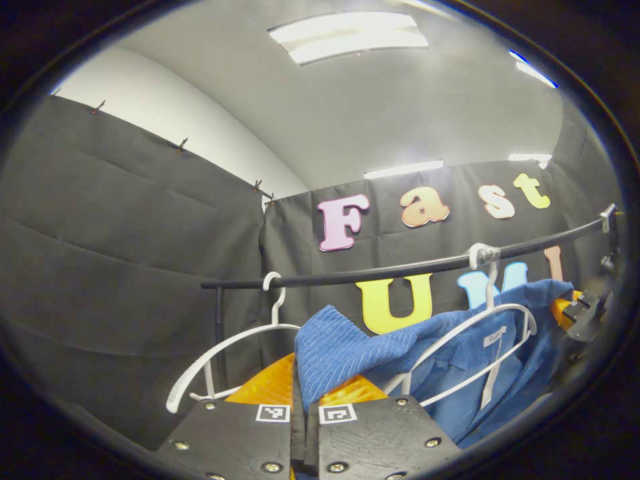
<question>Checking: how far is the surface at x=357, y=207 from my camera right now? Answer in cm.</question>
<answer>112.1 centimeters</answer>
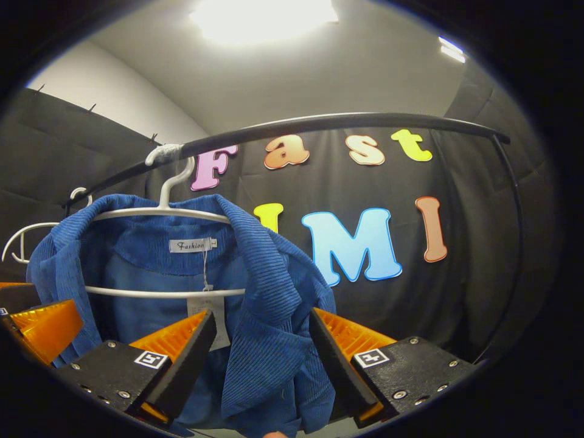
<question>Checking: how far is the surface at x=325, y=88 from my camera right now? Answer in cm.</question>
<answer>176.3 centimeters</answer>
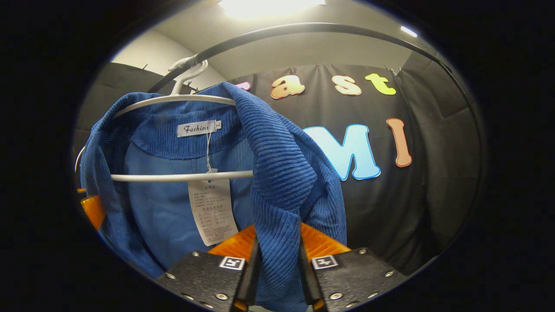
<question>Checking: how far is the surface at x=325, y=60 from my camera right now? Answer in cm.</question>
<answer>168.7 centimeters</answer>
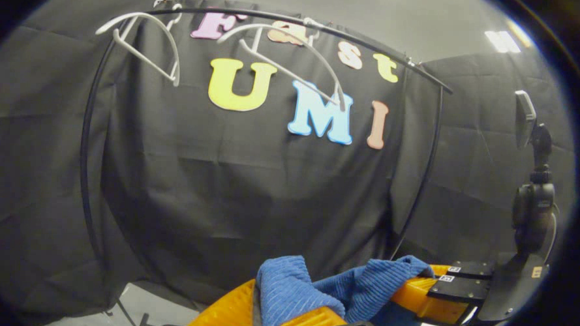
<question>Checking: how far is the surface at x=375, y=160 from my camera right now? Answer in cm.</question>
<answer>96.3 centimeters</answer>
